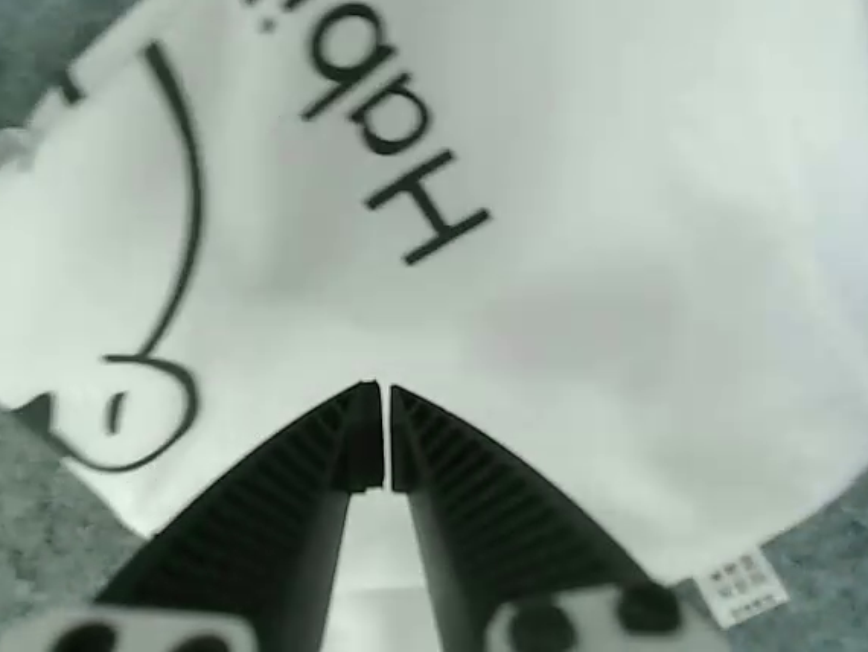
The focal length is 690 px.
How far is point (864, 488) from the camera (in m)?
0.158
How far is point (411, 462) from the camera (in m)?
0.113
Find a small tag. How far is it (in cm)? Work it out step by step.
Location: (743, 584)
Edge pixels: (706, 605), (775, 573)
Size in the image = sqrt((775 - 706)**2 + (605 - 573)**2) = 76 px
Actual size ~ 1.9 cm
Depth = focal length * actual size / size in the image = 690 * 1.9 / 76 = 17.2 cm
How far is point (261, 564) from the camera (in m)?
0.088
